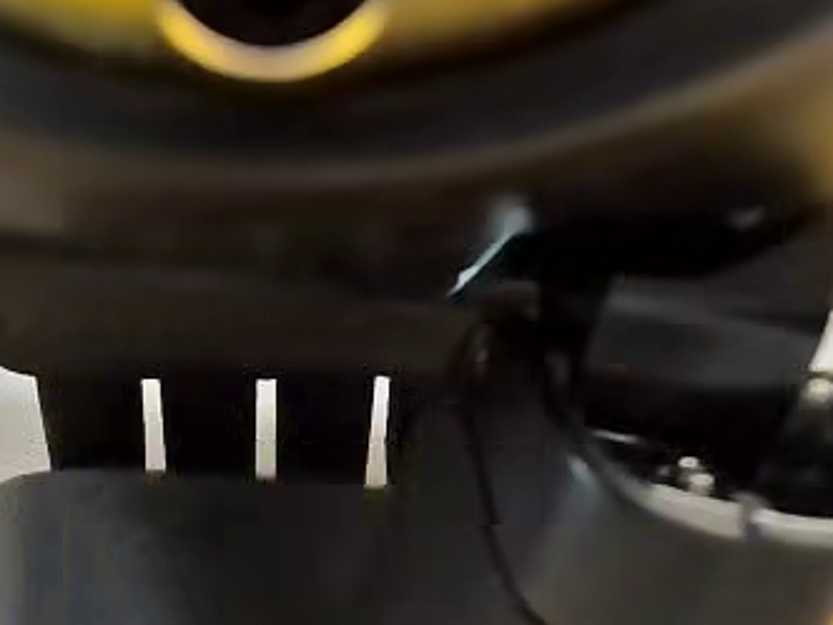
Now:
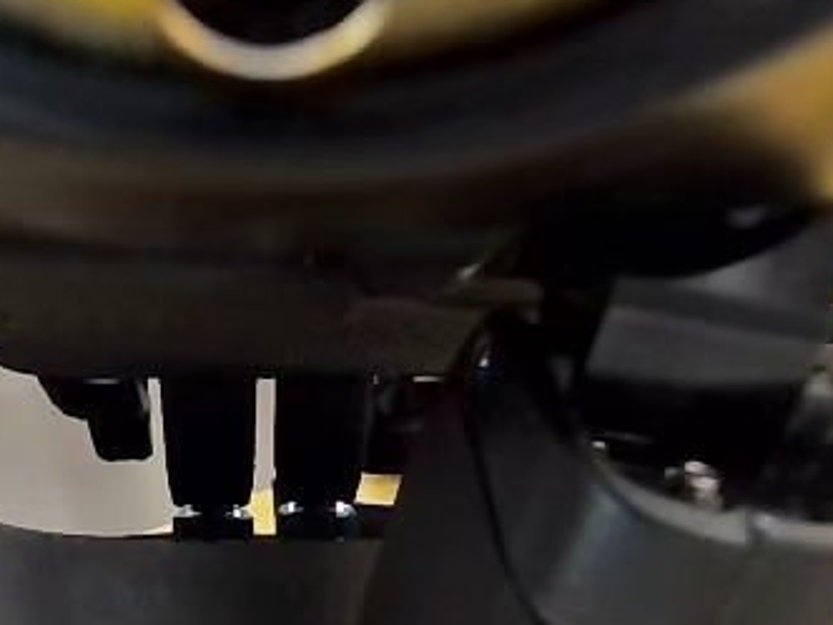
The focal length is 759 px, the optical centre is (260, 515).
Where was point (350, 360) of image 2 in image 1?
on the gripper
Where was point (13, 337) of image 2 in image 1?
on the gripper
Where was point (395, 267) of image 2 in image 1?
on the gripper
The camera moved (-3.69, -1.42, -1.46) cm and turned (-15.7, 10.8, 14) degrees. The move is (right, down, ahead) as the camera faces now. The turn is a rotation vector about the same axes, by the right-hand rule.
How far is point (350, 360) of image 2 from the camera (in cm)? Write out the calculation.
Same point in image 1: it moves with the camera, so can't triangulate
Depth ≈ 8.1 cm
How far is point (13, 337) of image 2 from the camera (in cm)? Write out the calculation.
Same point in image 1: it moves with the camera, so can't triangulate
Depth ≈ 8.0 cm
